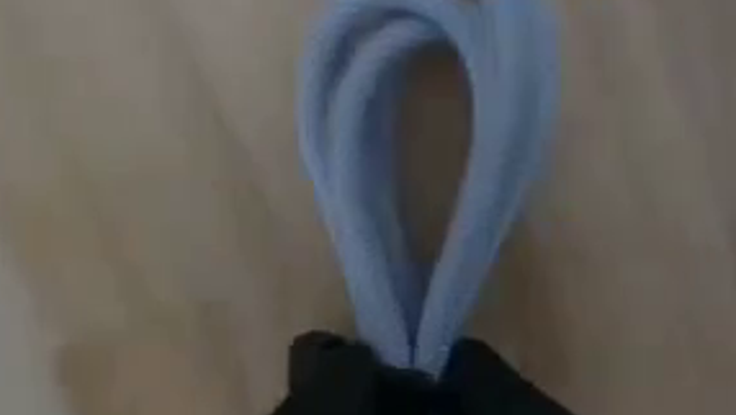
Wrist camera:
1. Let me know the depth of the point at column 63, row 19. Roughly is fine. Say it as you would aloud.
One hundred twelve millimetres
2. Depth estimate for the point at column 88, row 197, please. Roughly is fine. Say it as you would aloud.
One hundred fourteen millimetres
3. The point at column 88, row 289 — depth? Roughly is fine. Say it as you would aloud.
One hundred sixteen millimetres
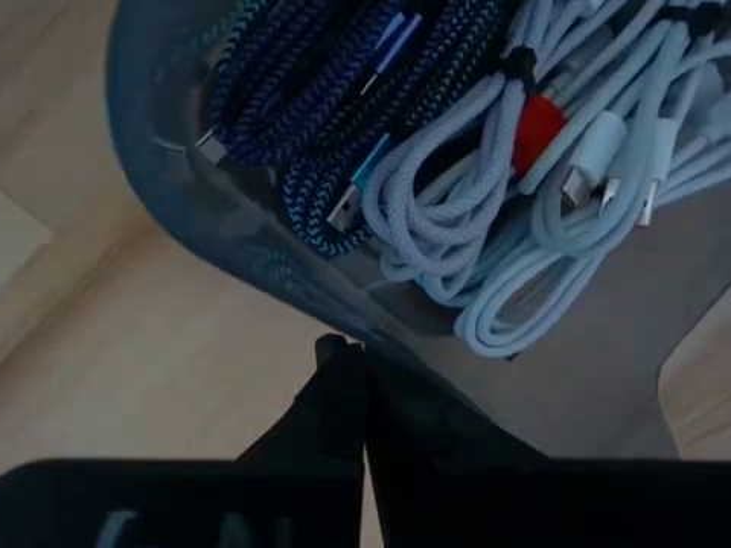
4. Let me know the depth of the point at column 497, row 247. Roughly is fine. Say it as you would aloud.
One hundred forty-three millimetres
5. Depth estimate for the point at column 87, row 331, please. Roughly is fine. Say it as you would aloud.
One hundred forty millimetres
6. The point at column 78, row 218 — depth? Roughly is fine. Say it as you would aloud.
One hundred thirty-one millimetres
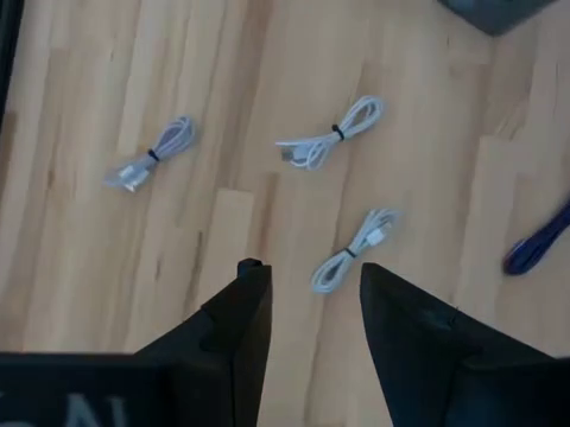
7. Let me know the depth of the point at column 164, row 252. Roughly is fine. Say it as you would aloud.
Four hundred twenty-seven millimetres
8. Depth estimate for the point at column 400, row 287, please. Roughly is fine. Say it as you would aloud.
Eighty-seven millimetres
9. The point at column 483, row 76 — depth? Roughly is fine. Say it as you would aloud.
Four hundred twenty-seven millimetres
